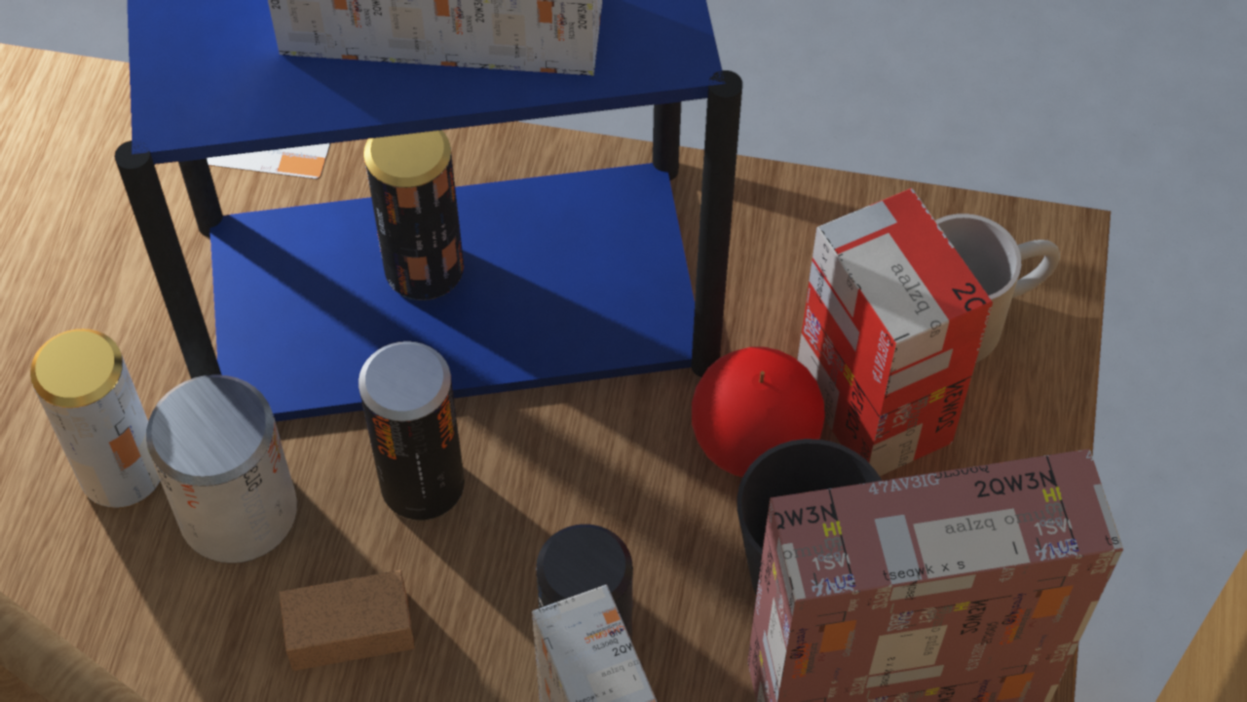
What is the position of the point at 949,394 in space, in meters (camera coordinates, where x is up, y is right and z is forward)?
(-0.026, 0.198, 1.236)

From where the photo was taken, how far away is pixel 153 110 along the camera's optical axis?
1.07m

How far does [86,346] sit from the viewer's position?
3.873 feet

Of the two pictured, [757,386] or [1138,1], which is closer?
[757,386]

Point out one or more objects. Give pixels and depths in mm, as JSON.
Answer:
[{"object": "box", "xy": [346, 620], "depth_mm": 1202}]

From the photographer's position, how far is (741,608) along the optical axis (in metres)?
1.24

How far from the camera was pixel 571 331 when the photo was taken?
1332 millimetres

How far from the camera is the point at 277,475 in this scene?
3.963 feet

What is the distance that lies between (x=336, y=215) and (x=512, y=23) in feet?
1.18

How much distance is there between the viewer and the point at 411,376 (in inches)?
46.09

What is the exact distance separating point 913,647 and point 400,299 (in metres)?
0.44

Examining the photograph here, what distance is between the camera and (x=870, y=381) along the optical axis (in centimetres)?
120.6

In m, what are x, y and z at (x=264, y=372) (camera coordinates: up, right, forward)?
(-0.014, -0.232, 1.315)

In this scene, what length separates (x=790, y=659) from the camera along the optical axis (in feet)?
3.52

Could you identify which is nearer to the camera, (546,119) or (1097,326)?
(1097,326)

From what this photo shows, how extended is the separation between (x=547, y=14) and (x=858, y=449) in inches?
14.77

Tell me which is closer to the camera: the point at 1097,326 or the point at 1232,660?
the point at 1097,326

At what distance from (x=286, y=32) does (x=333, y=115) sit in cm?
5.1
